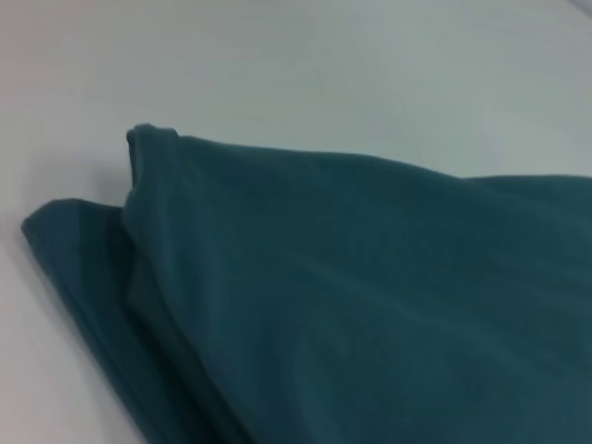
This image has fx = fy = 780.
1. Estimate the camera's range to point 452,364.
It's 12.1 inches away.
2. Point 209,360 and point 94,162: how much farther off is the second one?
Point 94,162 is 3.4 inches farther back.
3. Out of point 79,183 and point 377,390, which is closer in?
Point 377,390 is in front.
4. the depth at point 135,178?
Roughly 12.2 inches from the viewpoint.
